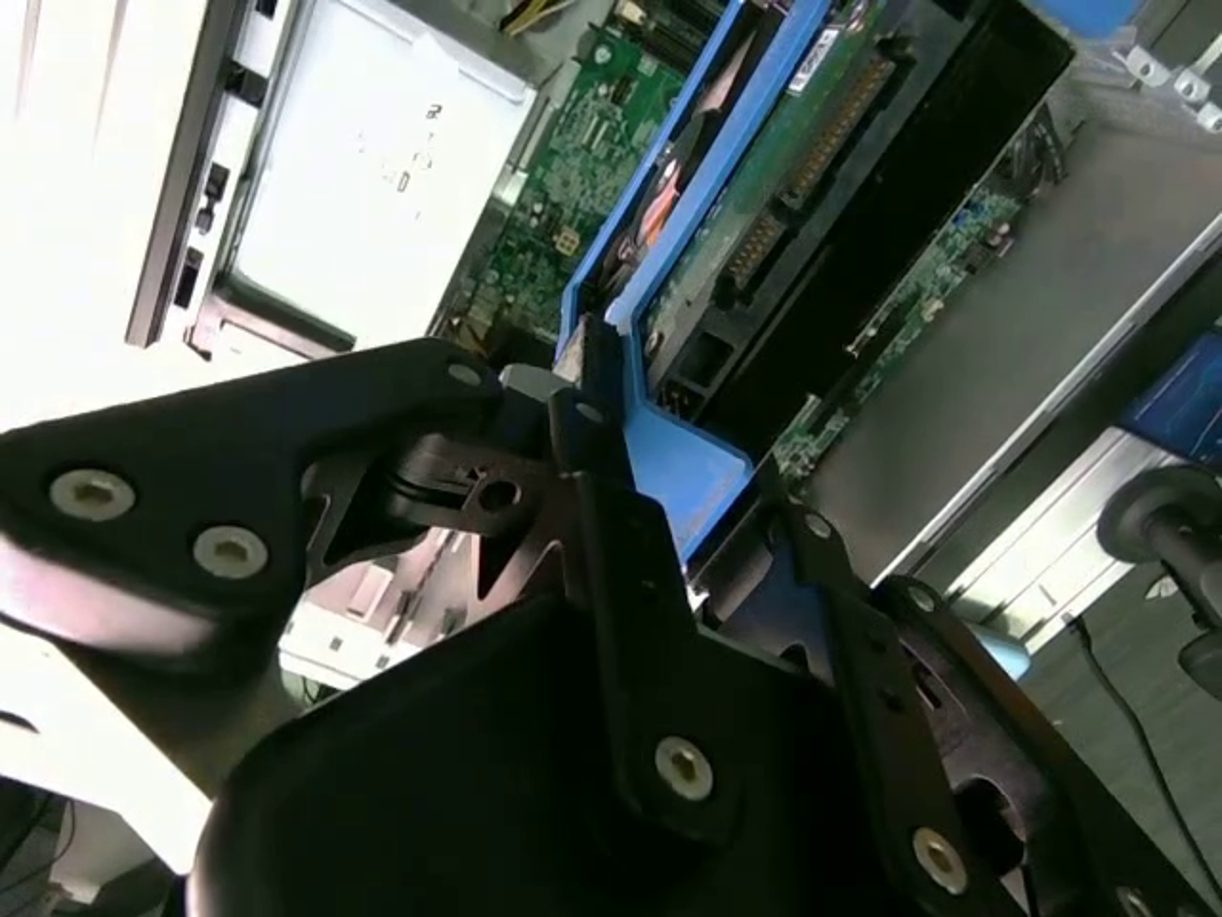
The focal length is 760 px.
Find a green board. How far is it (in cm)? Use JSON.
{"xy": [621, 94], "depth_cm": 38.4}
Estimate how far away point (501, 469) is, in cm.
10.8
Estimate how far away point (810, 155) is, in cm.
12.6
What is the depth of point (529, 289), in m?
0.44
